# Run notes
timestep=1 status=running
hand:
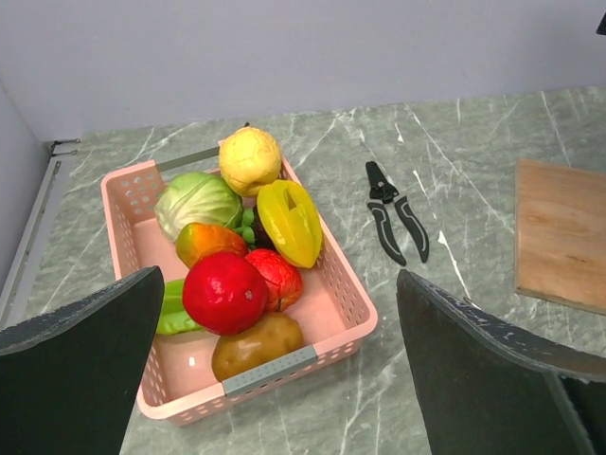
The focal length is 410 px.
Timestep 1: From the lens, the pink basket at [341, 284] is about 414 mm away.
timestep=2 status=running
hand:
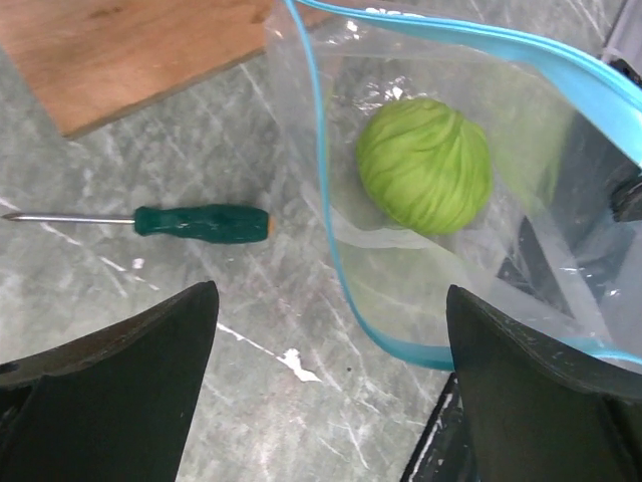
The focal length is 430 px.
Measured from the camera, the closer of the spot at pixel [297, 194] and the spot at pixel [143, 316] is the spot at pixel [143, 316].
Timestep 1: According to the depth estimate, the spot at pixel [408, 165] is 596 mm from the camera.
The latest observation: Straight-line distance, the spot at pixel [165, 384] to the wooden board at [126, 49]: 260 mm.
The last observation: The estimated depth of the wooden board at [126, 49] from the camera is 292 mm.
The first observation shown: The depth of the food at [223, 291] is 342 mm.
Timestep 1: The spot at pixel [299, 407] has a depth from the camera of 389 mm.
